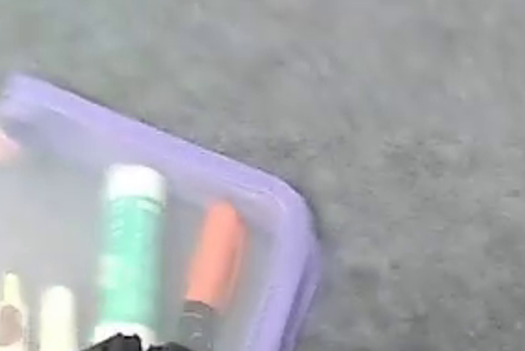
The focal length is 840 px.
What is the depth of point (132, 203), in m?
0.301
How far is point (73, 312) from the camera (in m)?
0.285
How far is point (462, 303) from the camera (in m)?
0.265
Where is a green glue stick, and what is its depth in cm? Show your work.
Location: (134, 190)
Opposite edges: (103, 253), (159, 257)
Size in pixels = √((159 - 103)² + (257 - 253)²) = 56 px
Real size ≈ 2.0 cm
Distance from the camera = focal length · real size / size in pixels = 840 · 2.0 / 56 = 30.0 cm
